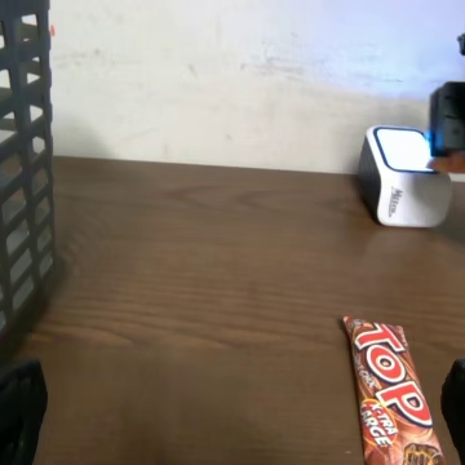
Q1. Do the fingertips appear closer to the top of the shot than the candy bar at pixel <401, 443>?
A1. Yes.

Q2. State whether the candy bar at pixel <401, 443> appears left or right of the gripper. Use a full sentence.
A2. Aligning the TCP with the candy bar at pixel <401, 443> requires a shift to the right.

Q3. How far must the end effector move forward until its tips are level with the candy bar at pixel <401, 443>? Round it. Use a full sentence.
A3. For the fingertips to be even with the candy bar at pixel <401, 443>, the arm must advance 0.10 m.

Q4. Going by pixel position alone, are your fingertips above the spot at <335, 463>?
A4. Yes.

